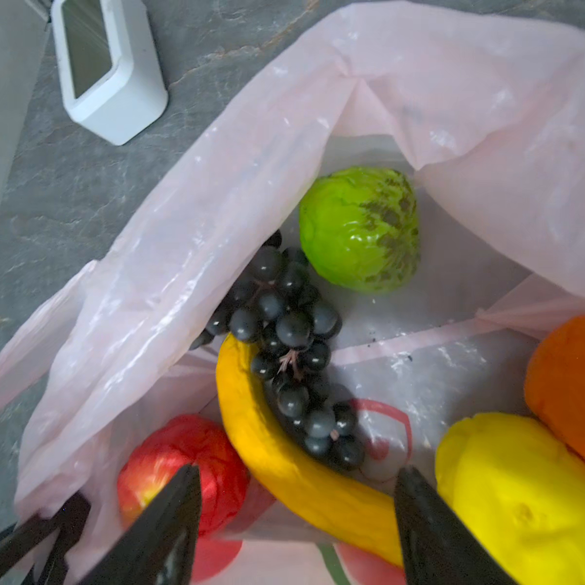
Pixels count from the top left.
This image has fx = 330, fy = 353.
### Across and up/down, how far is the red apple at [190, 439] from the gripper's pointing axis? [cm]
Left: 6.0 cm and down: 6.7 cm

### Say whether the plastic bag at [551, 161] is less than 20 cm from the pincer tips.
Yep

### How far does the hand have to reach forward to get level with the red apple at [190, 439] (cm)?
Approximately 7.1 cm

